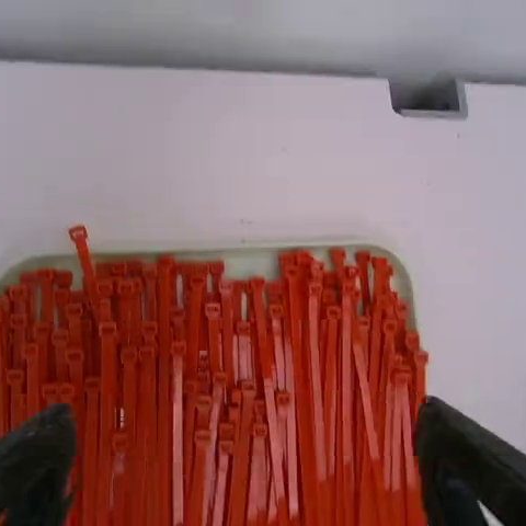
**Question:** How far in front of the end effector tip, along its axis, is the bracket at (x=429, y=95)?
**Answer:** Roughly 31.1 centimeters.

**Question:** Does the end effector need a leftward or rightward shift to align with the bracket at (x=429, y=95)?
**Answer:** Right, as far as I can tell.

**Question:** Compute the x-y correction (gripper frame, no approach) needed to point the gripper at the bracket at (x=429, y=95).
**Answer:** You'd move 15.4 centimeters right and 4.5 centimeters up.

